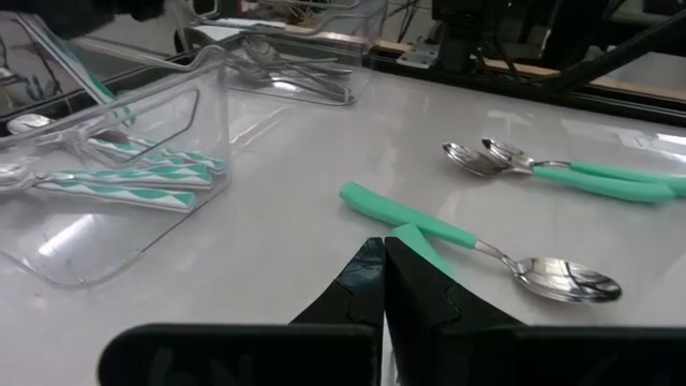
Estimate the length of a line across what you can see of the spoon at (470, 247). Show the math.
Actual size ≈ 18.8 cm
Opposite edges: (346, 202), (614, 299)
Apparent size = √((614 − 346)² + (299 − 202)²) = 285 px
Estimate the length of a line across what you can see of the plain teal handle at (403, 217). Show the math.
Actual size ≈ 11.0 cm
Opposite edges: (340, 189), (473, 248)
Apparent size = √((473 − 340)² + (248 − 189)²) = 145 px
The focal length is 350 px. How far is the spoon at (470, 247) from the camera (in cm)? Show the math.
Depth = focal length × actual size / apparent size = 350 × 18.8 / 285 = 23.1 cm
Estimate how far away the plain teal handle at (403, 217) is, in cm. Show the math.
Depth = focal length × actual size / apparent size = 350 × 11.0 / 145 = 26.6 cm
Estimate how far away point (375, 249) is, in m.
0.10
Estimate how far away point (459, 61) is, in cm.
50.6
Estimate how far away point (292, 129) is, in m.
0.39
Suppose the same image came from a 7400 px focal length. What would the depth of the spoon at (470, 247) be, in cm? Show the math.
Depth = focal length × actual size / apparent size = 7400 × 18.8 / 285 = 488.1 cm
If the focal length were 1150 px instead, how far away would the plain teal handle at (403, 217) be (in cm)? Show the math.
Depth = focal length × actual size / apparent size = 1150 × 11.0 / 145 = 87.2 cm
